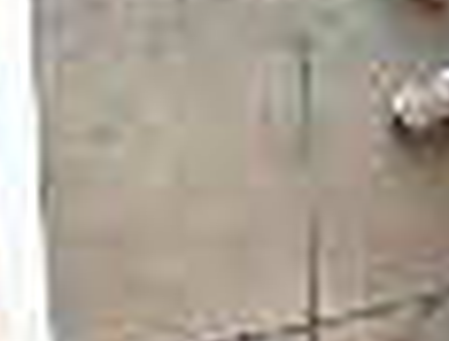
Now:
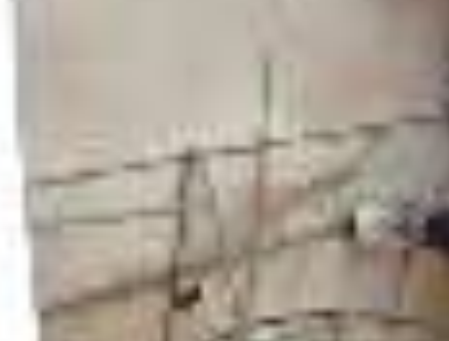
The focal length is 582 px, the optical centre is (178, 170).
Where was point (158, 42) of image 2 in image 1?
[206, 237]
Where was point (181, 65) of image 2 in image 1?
[228, 257]
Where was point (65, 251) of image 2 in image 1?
out of view
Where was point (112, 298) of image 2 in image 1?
out of view
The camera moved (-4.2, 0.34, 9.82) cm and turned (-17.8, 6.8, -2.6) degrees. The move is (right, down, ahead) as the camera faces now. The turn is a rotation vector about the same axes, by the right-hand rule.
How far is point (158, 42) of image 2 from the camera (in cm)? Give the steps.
In image 1: (206, 237)
Lens distortion: small
Corrected for the turn = (206, 237) rotated by (17.8, -6.8, 2.6) degrees = (137, 54)
Shift in x = 137 - 158 = -21 px
Pixels from centre = 137 - 178 = -41 px
Depth = (focal length * move right - pixels from centre * move ahead) / shift = (582 * (-4.2) - (-41) * 9.82) / (-21) = (-2444.4 - (-402.62)) / (-21) = -2041.78 / (-21) = 97.2 cm
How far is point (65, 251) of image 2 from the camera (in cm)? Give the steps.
In image 1: out of view, so can't triangulate
Depth by eye ~ 100.5 cm
